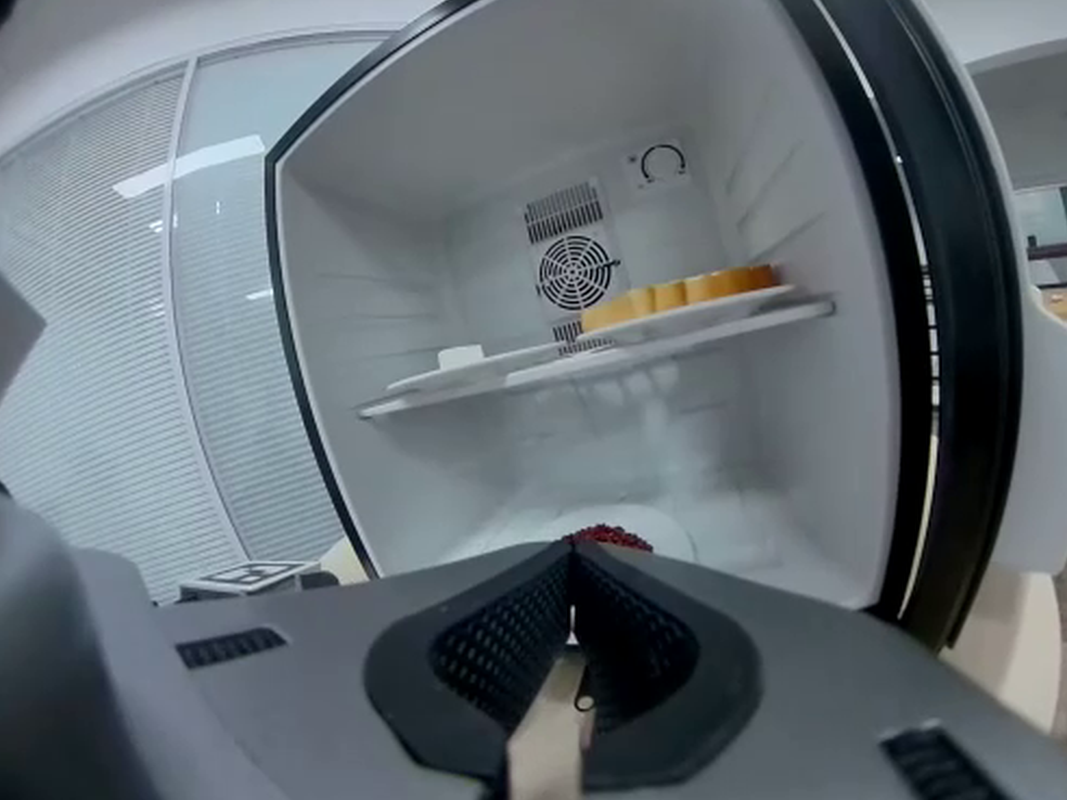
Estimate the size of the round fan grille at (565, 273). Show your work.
Real span ≈ 8.1 cm
Edge pixels: (538, 273), (610, 273)
Span in pixels = 610 - 538 = 72 px
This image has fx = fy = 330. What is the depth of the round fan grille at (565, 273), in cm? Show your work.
Depth = focal length · real span / span in pixels = 330 · 8.1 / 72 = 37.1 cm
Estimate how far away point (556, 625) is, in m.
0.094
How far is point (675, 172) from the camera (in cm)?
30.3
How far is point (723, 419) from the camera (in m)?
0.341
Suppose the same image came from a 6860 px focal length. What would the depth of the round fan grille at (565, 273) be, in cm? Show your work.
Depth = focal length · real span / span in pixels = 6860 · 8.1 / 72 = 771.8 cm
